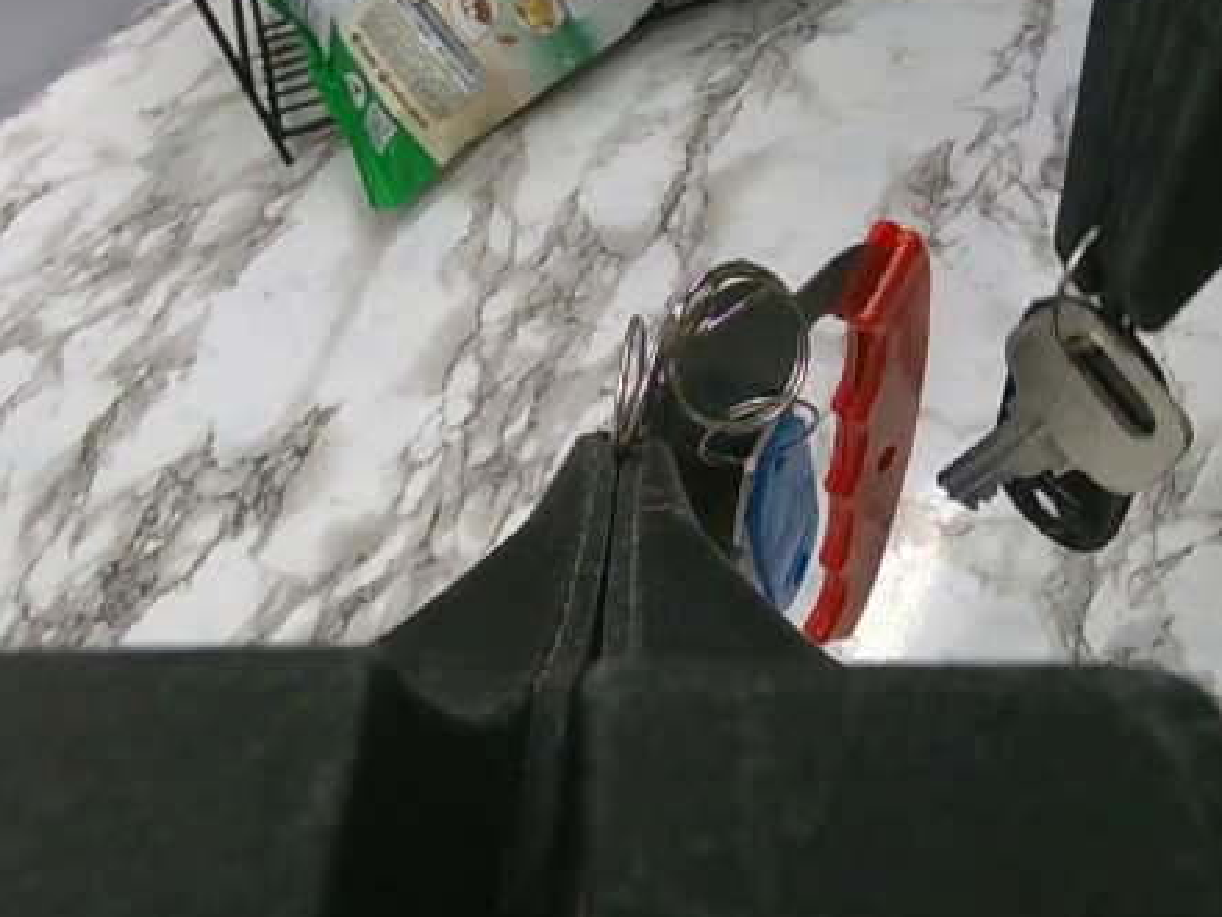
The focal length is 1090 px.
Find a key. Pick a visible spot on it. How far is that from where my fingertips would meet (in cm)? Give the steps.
Where the fingertips would meet: pixel (624, 464), depth ≈ 14.9 cm
Key: pixel (1092, 412), depth ≈ 13.2 cm
Ahead = object depth - fingertip depth = 13.2 - 14.9 = -1.7 cm
Right of the fingertips ≈ 5.8 cm
Down from the fingertips ≈ -0.8 cm
Total distance = √(ahead² + right² + down²) = √((-1.7)² + 5.8² + (-0.8)²) = 6.1 cm
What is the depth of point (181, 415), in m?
0.48
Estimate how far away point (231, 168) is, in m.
0.58
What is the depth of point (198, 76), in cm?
62.9
